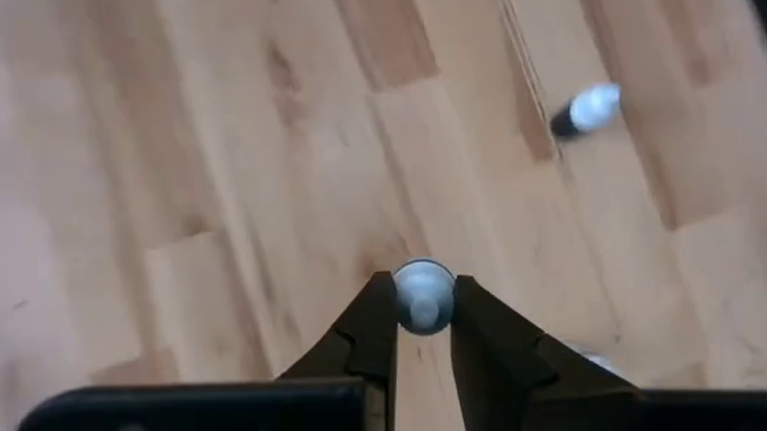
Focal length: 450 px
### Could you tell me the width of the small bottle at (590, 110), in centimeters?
1.8 centimeters

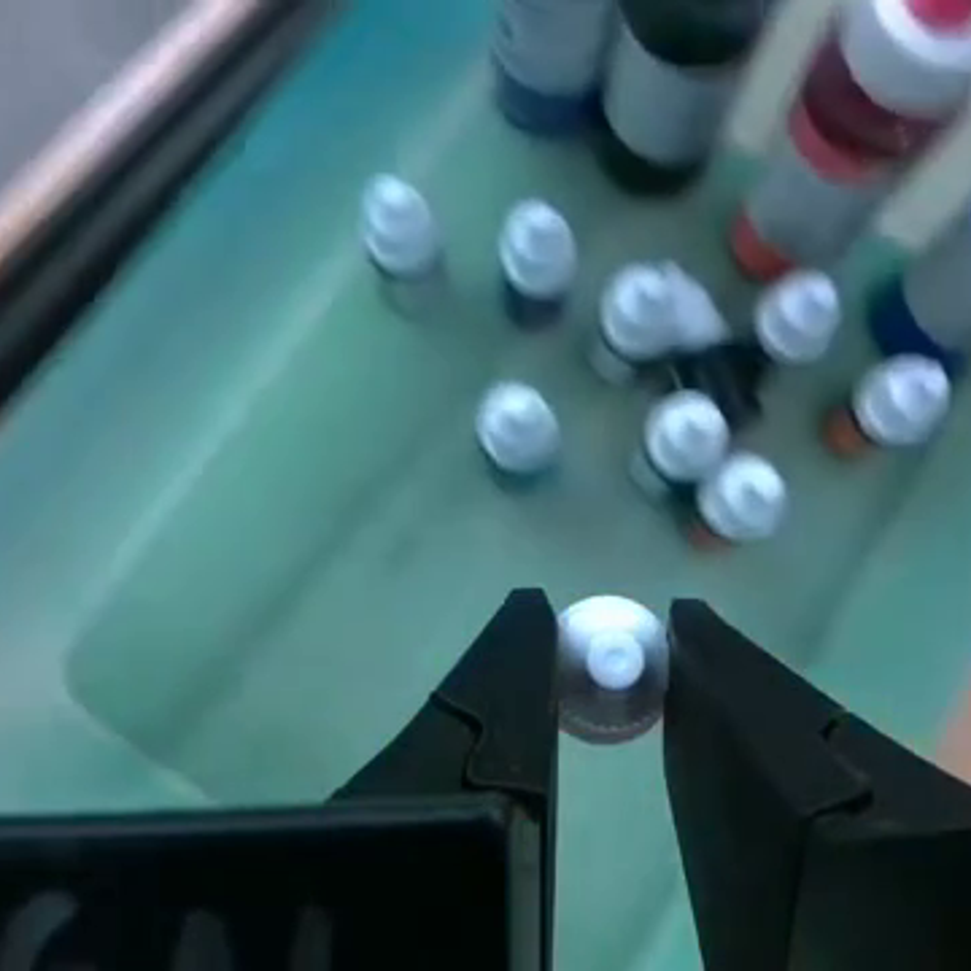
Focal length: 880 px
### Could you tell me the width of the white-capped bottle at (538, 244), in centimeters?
1.9 centimeters

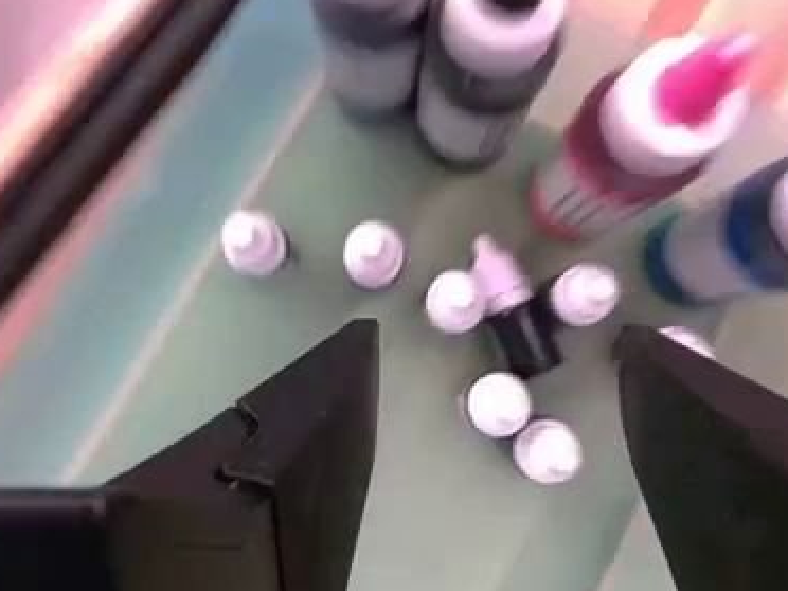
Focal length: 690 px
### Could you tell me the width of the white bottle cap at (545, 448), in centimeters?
1.8 centimeters

